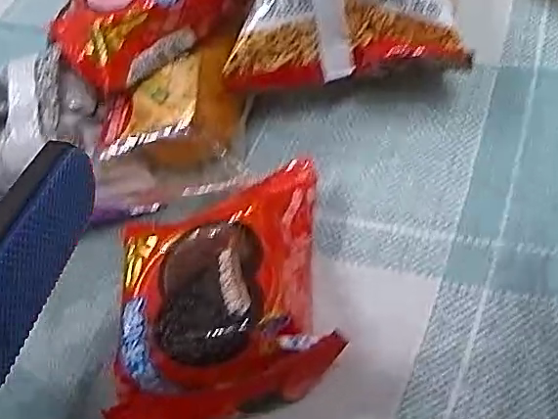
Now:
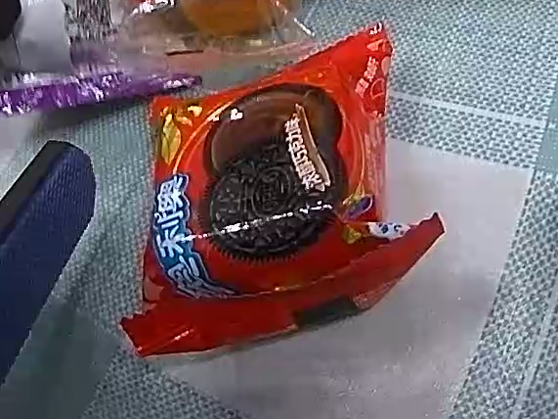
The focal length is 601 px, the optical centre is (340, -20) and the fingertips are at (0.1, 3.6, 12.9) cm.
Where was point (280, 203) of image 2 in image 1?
[212, 323]
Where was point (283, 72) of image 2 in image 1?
[219, 209]
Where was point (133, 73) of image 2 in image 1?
[106, 202]
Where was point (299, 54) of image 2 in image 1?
[234, 190]
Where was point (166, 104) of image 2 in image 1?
[133, 232]
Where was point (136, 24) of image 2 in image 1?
[104, 164]
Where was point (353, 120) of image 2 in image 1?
[274, 251]
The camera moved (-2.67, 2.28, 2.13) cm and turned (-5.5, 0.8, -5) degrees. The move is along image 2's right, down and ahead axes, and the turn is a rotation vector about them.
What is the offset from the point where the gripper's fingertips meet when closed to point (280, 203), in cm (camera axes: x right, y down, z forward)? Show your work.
Same point in image 1: (212, 323)
Lens distortion: too large to triangulate
Depth by eye ≈ 10.4 cm
Right of the camera ≈ -1.1 cm
Down from the camera ≈ 4.1 cm
Offset = (right, down, depth) - fingertips = (-1.1, 4.1, 10.4) - (0.1, 3.6, 12.9) = (-1.2, 0.5, -2.5) cm
Would the fingertips close on that exact spot? maybe
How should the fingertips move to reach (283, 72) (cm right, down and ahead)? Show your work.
Same point in image 1: (219, 209)
Lens distortion: too large to triangulate
Depth by eye ≈ 14.1 cm
Right of the camera = (x - centre x) × depth / focal length = (283 - 340) × 14.1 / 601 = -1.3 cm
Down from the camera = (y - centre y) × depth / focal length = (72 - (-20)) × 14.1 / 601 = 2.2 cm
Offset = (right, down, depth) - fingertips = (-1.3, 2.2, 14.1) - (0.1, 3.6, 12.9) = (-1.4, -1.4, 1.2) cm
Would the fingertips close on that exact spot? no
